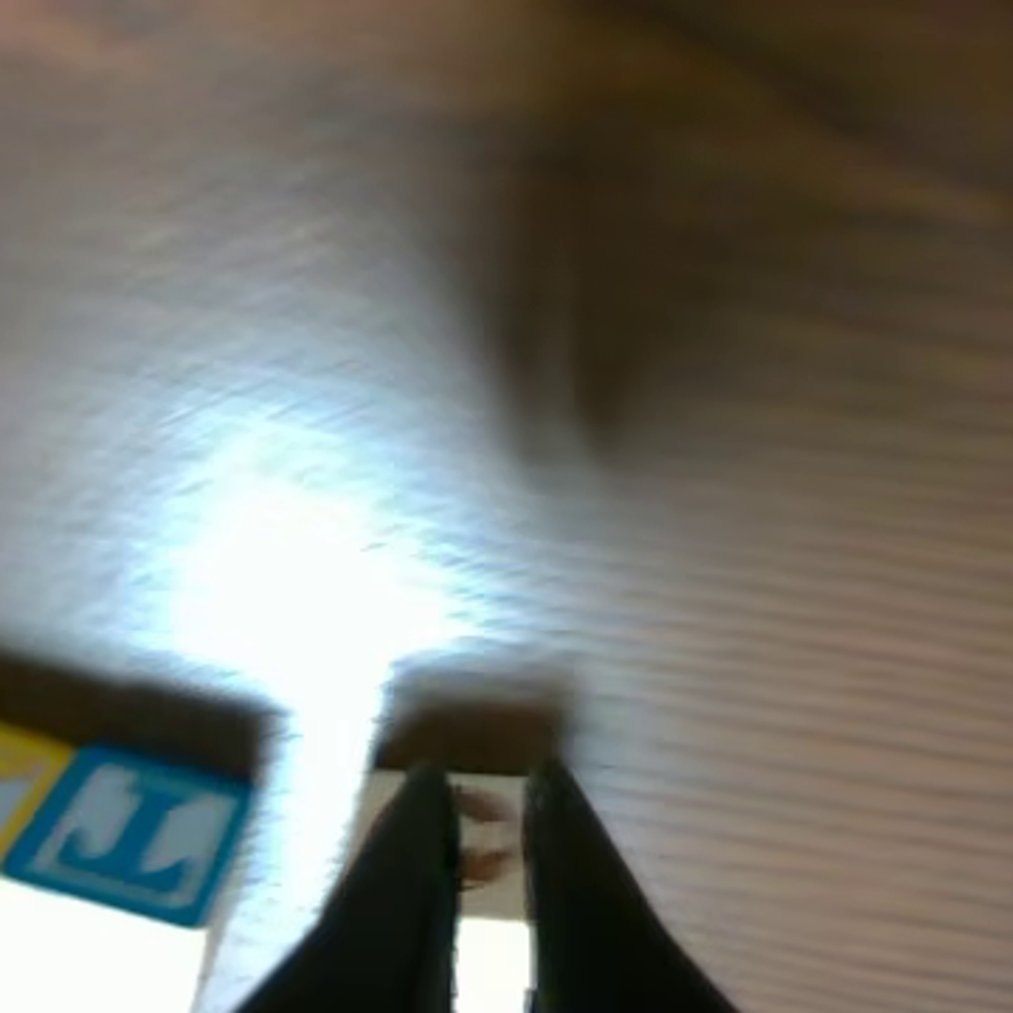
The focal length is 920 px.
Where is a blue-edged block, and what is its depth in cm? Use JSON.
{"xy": [130, 839], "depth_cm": 13.1}
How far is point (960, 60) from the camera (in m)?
0.10
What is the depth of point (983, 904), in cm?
14.9
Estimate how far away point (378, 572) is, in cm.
13.1
